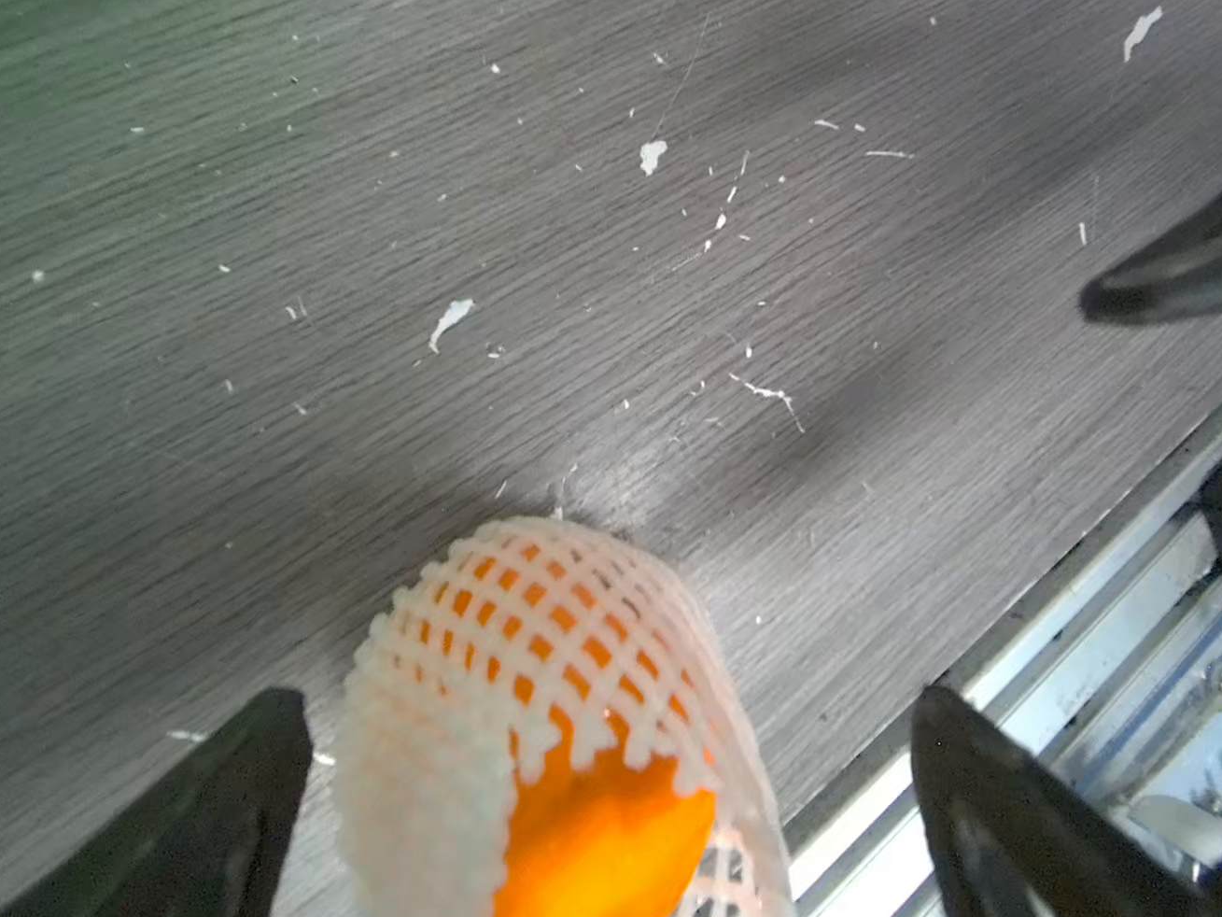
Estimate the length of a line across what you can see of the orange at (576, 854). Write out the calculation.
Real span ≈ 3.2 cm
Endpoints: (508, 841), (692, 878)
Span in pixels = √((692 − 508)² + (878 − 841)²) = 188 px
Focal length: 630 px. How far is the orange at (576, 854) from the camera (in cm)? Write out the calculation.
Depth = focal length × real span ÷ span in pixels = 630 × 3.2 ÷ 188 = 10.7 cm
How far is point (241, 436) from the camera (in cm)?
14.8
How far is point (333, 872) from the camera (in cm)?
15.2
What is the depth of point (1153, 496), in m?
0.256
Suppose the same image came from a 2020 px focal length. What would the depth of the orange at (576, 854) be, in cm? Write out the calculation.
Depth = focal length × real span ÷ span in pixels = 2020 × 3.2 ÷ 188 = 34.4 cm
